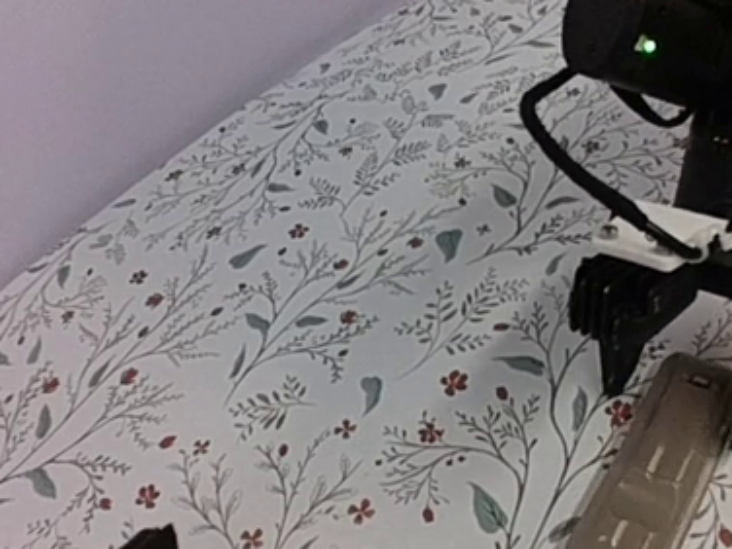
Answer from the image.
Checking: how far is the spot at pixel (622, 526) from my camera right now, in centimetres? 26.7 cm from the camera.
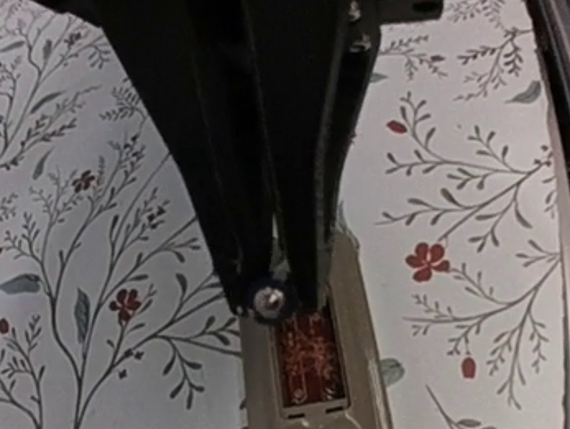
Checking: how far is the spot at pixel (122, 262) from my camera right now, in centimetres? 25.3 cm from the camera.
